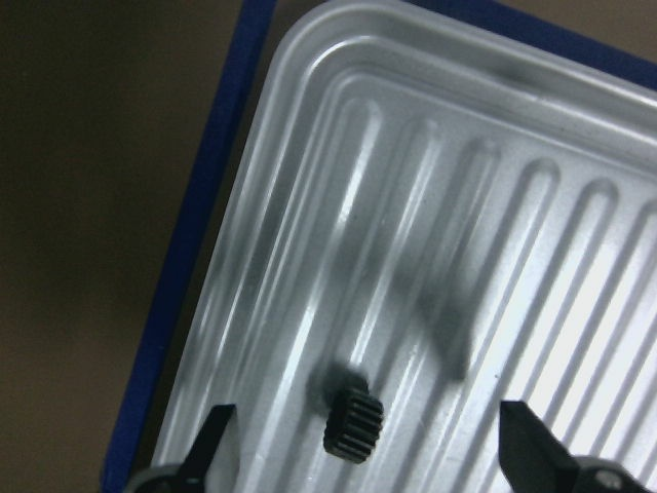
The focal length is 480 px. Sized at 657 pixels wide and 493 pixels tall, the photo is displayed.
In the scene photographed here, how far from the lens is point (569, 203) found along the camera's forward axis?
0.506ft

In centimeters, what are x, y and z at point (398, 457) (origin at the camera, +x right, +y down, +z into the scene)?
(2.4, 7.6, 17.1)

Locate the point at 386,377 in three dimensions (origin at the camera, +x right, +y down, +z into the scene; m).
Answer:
(0.019, 0.045, 0.166)

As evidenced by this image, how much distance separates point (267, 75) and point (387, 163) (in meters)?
0.046

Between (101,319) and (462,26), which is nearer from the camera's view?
(462,26)

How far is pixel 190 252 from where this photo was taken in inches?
6.33

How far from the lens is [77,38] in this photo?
0.149 metres

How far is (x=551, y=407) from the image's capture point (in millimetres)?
166

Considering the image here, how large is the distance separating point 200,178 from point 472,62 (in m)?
0.092

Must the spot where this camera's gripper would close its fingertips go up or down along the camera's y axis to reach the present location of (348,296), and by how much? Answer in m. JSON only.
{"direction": "up", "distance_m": 0.041}

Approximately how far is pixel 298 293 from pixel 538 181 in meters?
0.086

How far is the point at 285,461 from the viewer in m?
0.172

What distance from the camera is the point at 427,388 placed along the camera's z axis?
16.6 cm

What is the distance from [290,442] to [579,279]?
0.114m

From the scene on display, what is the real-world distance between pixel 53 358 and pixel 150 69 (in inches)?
4.16

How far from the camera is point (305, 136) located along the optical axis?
151 mm

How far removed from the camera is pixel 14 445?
0.175 m

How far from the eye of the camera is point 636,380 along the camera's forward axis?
0.164 meters

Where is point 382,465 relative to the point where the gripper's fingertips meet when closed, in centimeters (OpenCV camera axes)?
(0.7, 2.1, 1.2)

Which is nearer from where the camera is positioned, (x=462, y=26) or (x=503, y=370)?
(x=462, y=26)

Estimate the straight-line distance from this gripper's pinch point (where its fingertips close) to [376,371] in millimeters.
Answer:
16

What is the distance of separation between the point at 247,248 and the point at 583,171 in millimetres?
111

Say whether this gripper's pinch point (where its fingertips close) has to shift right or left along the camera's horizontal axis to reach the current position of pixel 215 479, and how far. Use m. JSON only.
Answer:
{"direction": "left", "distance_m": 0.041}

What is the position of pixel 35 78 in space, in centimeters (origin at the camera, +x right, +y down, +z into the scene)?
(-9.4, -5.4, 15.2)
